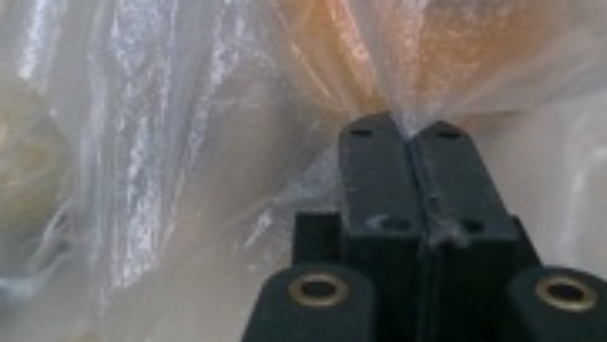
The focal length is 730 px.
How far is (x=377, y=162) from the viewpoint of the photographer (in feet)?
0.32

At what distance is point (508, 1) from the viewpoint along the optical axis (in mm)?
157

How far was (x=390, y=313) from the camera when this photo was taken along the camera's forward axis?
0.264 ft

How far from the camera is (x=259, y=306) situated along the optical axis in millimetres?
72

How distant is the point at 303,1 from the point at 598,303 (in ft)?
0.33

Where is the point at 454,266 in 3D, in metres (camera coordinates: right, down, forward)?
(0.016, 0.010, 0.078)

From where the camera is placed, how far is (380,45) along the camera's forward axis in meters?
0.15

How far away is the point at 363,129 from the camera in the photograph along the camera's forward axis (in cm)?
11.8

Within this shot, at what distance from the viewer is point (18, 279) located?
228 mm

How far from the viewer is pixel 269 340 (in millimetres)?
67

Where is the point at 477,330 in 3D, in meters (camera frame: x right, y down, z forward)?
(0.019, 0.017, 0.079)

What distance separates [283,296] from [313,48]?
0.303 ft
